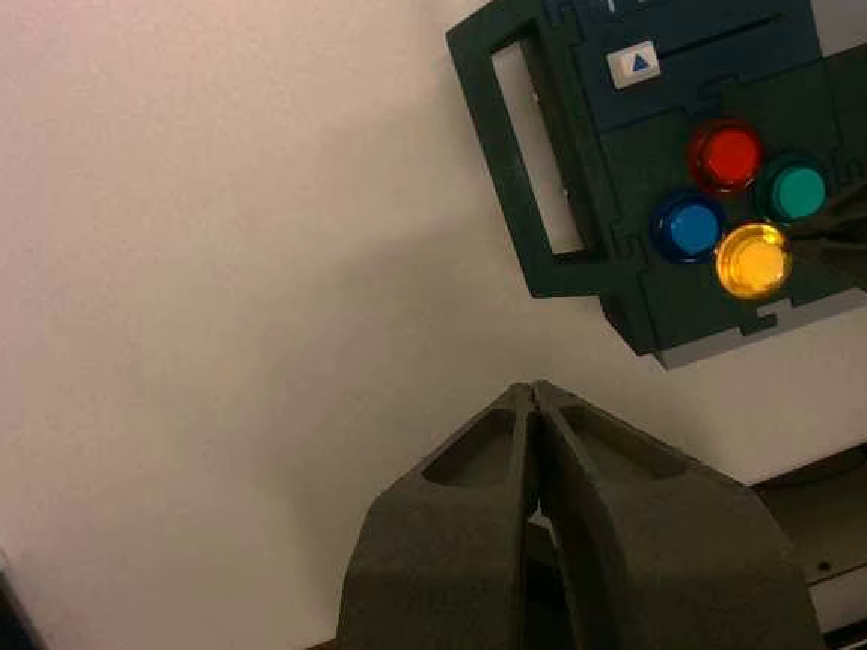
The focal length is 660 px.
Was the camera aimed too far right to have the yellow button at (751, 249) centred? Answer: no
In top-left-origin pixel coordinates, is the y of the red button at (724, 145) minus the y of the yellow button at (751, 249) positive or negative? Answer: negative
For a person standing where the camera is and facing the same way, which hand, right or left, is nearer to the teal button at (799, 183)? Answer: right
